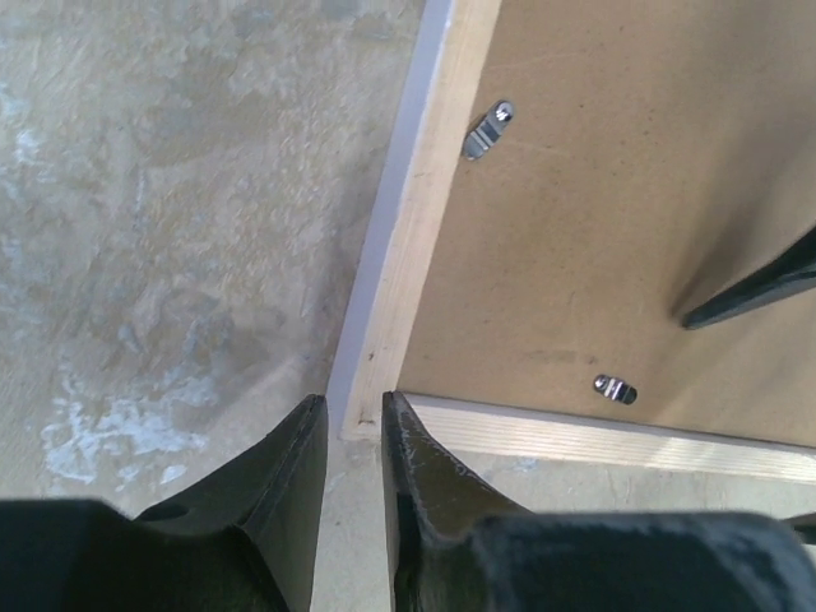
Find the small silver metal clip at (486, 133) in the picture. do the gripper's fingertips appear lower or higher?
lower
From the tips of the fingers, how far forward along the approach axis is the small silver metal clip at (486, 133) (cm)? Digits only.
7.5
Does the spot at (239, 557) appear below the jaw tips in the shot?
yes
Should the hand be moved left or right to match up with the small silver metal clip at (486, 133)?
right
